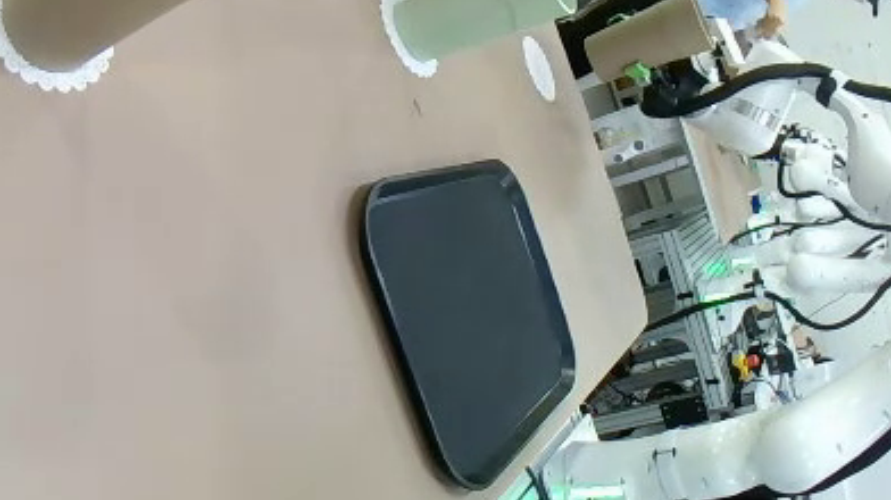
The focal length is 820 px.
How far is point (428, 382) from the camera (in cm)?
64.7
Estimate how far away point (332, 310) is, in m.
0.562
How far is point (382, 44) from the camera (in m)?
0.705
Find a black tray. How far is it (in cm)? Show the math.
Position in the image: (464, 289)
Endpoints: (425, 173), (519, 448)
Size in the image = √((519 - 425)² + (448 - 173)²) = 291 px
Actual size ≈ 26.6 cm
Distance from the camera = focal length × actual size / size in the image = 820 × 26.6 / 291 = 75.0 cm
